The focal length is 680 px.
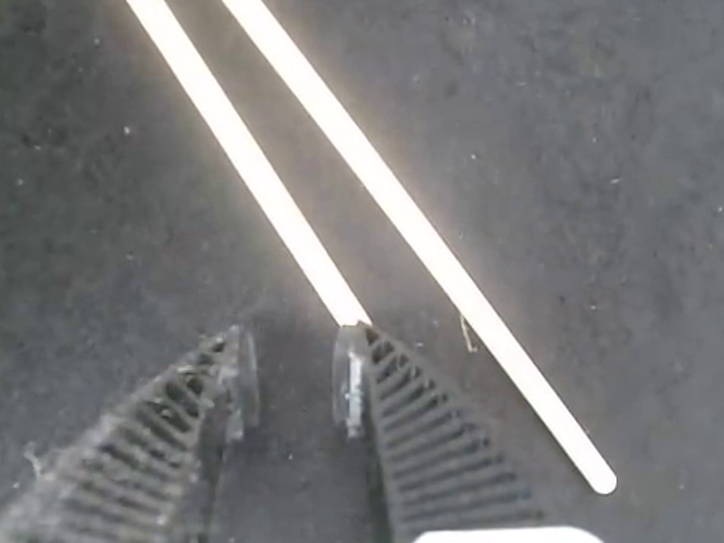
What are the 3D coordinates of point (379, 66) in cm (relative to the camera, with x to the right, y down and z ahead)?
(0.4, -4.4, 14.4)

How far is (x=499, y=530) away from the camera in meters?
0.08

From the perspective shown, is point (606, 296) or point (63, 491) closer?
point (63, 491)

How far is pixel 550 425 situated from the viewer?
160mm

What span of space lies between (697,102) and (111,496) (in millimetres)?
156

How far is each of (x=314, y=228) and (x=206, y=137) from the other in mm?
29

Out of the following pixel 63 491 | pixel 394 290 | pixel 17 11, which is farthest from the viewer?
pixel 394 290

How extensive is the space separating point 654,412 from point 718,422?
1.9 cm

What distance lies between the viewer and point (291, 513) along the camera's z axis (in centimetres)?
14.2

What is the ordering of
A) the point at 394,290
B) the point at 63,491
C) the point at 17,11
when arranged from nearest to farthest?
the point at 63,491 < the point at 17,11 < the point at 394,290

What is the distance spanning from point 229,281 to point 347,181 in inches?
1.28

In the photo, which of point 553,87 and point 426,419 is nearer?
point 426,419

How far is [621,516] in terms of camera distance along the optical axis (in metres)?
0.17

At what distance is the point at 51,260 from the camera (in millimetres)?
125

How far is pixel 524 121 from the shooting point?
155 mm

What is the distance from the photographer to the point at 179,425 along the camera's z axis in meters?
0.10

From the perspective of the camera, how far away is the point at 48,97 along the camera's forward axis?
4.88 inches

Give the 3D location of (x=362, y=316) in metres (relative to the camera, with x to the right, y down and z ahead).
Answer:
(0.000, 0.010, 0.145)

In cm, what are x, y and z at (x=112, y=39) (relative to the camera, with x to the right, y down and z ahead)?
(-4.8, -4.5, 12.7)

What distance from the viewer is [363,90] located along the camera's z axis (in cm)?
14.3

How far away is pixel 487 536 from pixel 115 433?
53mm

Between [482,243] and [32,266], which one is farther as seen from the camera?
[482,243]

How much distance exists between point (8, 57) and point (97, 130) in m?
0.02
